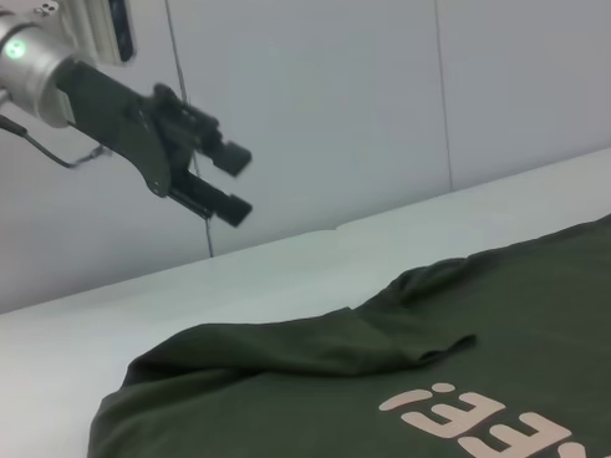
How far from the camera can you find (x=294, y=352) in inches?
20.92

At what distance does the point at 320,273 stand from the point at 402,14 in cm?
43.4

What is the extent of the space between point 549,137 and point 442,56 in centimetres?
24.0

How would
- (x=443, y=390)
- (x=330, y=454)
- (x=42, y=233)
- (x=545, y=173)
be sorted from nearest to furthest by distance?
(x=330, y=454)
(x=443, y=390)
(x=42, y=233)
(x=545, y=173)

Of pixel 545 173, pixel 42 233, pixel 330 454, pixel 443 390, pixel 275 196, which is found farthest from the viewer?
pixel 545 173

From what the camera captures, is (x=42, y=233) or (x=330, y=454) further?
(x=42, y=233)

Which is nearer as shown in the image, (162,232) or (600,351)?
(600,351)

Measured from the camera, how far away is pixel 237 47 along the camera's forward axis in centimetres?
92.2

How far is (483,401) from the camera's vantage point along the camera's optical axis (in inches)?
17.19

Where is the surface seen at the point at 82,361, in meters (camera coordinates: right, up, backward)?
(-0.184, -0.110, -0.616)

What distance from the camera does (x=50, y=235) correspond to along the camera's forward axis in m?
0.838

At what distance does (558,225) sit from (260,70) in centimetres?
39.6

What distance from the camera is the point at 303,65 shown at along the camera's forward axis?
96.7 cm

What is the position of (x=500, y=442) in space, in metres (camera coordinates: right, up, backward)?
(0.100, -0.110, -0.391)

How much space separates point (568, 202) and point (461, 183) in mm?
213

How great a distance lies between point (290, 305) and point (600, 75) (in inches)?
30.73

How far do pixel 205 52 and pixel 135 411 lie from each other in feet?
1.761

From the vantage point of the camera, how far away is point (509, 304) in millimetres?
593

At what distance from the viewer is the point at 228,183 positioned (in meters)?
0.937

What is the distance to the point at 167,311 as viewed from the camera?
0.719 meters

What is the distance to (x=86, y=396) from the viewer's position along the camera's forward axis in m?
0.543

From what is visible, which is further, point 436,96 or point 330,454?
point 436,96

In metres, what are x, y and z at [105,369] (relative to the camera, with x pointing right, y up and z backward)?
(-0.159, -0.111, -0.593)
